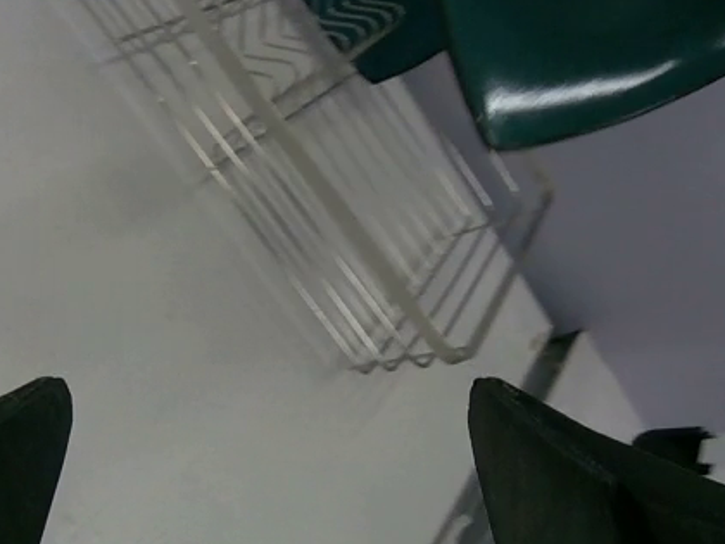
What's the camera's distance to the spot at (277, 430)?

46.0 cm

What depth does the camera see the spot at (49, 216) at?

39.4 cm

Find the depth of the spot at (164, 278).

44.0 cm

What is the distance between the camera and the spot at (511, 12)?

29.9 cm

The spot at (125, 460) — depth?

36.9 cm

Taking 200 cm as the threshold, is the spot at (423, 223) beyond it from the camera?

no

